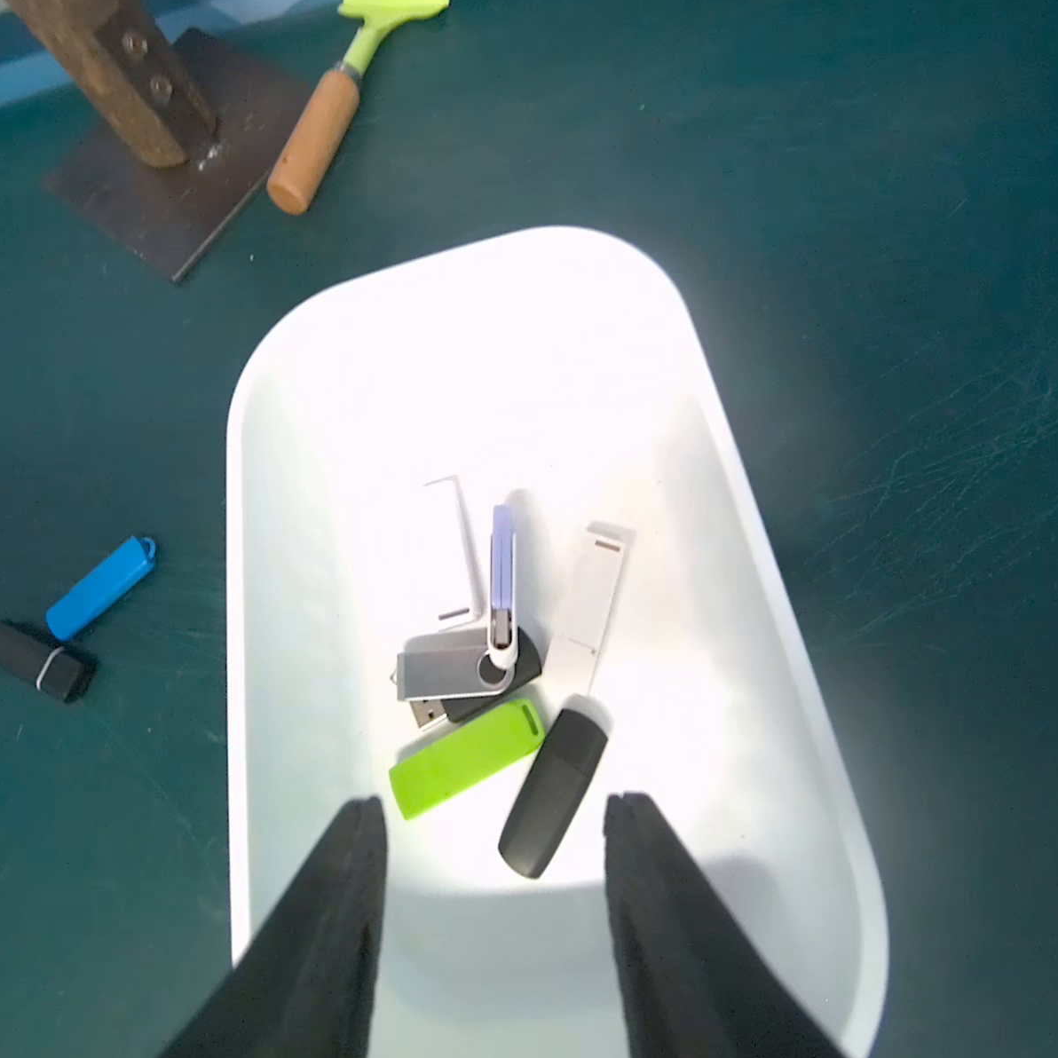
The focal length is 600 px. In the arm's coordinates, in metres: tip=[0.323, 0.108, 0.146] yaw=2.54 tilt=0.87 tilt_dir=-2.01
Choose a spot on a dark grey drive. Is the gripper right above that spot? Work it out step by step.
Dark grey drive: at (550, 793)
Spot straight below the gripper: (548, 808)
Gap right in the picture ≈ 0.001 m
Gap up in the picture ≈ 0.004 m
Picture right, in the arm's axes = (cos(yaw), sin(yaw)) = (cos(2.54), sin(2.54)) = (-0.824, 0.566)
Picture up, in the arm's axes = (-sin(yaw), cos(yaw)) = (-0.566, -0.824)
Move = gap right × picture right + gap up × picture up = 0.001 × (-0.824, 0.566) + 0.004 × (-0.566, -0.824) = (-0.003, -0.003) m
Target = tip + move = (0.323, 0.108) + (-0.003, -0.003) = (0.320, 0.105) m
Distance to move = √((-0.003)² + (-0.003)²) = 0.004 m
Lined up (within 0.02 m)? 0.004 < 0.02, so yes
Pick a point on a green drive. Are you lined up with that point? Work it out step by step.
Green drive: at (464, 758)
Spot straight below the gripper: (548, 808)
Gap right in the picture ≈ -0.031 m
Gap up in the picture ≈ 0.015 m
Picture right, in the arm's axes = (cos(yaw), sin(yaw)) = (cos(2.54), sin(2.54)) = (-0.824, 0.566)
Picture up, in the arm's axes = (-sin(yaw), cos(yaw)) = (-0.566, -0.824)
Move = gap right × picture right + gap up × picture up = -0.031 × (-0.824, 0.566) + 0.015 × (-0.566, -0.824) = (0.017, -0.030) m
Target = tip + move = (0.323, 0.108) + (0.017, -0.030) = (0.340, 0.078) m
Distance to move = √(0.017² + (-0.030)²) = 0.034 m
Lined up (within 0.02 m)? 0.034 ≥ 0.02, so no
